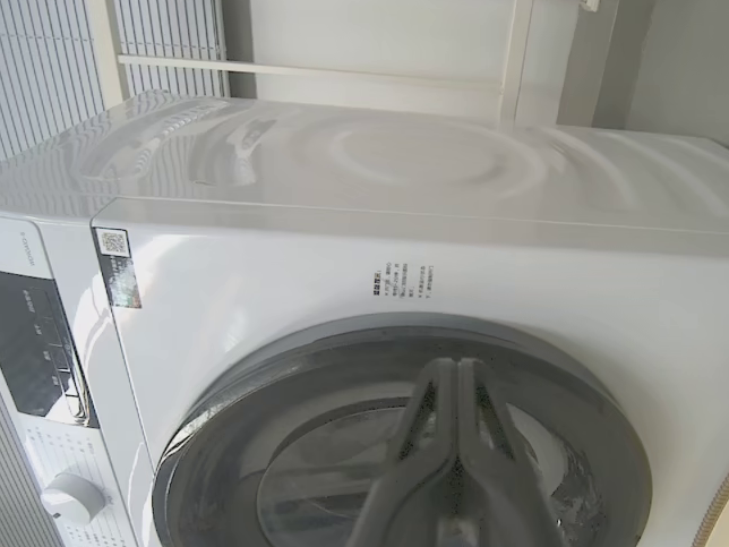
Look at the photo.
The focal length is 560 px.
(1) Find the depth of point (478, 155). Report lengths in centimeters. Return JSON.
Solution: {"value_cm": 56.4}
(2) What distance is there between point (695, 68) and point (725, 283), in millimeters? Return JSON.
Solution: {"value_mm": 543}
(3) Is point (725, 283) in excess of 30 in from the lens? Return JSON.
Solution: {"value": false}
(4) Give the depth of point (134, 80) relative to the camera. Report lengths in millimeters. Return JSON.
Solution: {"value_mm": 1142}
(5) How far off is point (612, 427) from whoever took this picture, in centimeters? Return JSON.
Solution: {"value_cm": 41.4}
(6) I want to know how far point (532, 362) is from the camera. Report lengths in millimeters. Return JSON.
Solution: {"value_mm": 395}
